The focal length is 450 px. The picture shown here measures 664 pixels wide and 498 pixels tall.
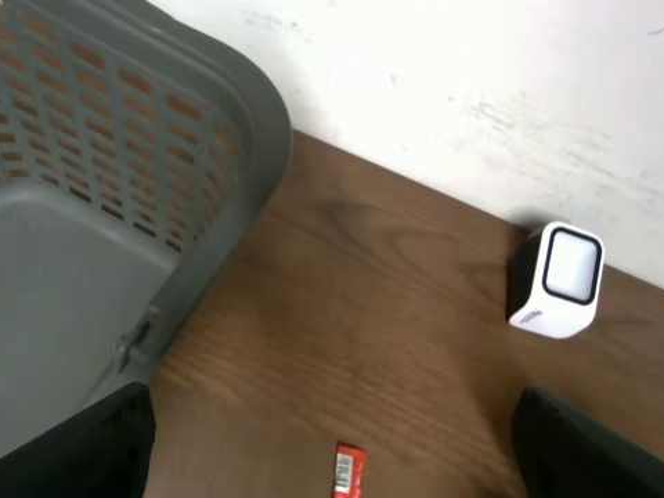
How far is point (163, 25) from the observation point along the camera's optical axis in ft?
0.87

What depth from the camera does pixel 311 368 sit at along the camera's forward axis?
0.47 meters

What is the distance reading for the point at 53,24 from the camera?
28.7cm

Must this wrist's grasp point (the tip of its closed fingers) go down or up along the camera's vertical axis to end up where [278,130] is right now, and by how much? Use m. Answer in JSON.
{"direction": "up", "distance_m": 0.105}

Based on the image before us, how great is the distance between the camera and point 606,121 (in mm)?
467

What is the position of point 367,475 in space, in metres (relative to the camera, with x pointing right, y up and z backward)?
(0.035, -0.225, -0.444)

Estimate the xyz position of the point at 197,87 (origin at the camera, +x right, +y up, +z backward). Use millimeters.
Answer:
(-84, 100, -278)

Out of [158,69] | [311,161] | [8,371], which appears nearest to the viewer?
[158,69]

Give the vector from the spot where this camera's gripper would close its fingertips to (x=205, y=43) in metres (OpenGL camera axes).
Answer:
(-0.074, 0.157, -0.172)

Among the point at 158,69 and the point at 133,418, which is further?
the point at 158,69

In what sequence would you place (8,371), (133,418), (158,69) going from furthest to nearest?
(8,371), (158,69), (133,418)

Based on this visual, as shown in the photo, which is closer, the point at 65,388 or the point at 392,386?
the point at 65,388

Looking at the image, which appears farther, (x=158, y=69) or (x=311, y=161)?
(x=311, y=161)

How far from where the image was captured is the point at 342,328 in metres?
0.50

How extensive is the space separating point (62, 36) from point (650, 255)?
0.71 metres

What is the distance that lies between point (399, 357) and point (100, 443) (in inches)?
17.92

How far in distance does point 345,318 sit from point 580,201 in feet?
1.11

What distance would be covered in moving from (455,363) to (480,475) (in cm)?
11.9

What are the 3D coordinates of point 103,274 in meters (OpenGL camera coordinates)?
(-0.237, -0.026, -0.463)

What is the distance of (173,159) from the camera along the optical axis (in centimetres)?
35.5

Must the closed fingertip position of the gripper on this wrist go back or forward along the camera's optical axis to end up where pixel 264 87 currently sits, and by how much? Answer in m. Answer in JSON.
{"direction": "forward", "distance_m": 0.178}

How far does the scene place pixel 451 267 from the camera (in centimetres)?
57.8

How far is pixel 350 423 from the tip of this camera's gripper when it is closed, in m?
0.40

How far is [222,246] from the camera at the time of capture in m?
0.23

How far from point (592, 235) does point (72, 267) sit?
590 mm

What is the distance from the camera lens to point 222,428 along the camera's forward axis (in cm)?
42.7

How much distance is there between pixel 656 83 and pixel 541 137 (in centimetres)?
11.5
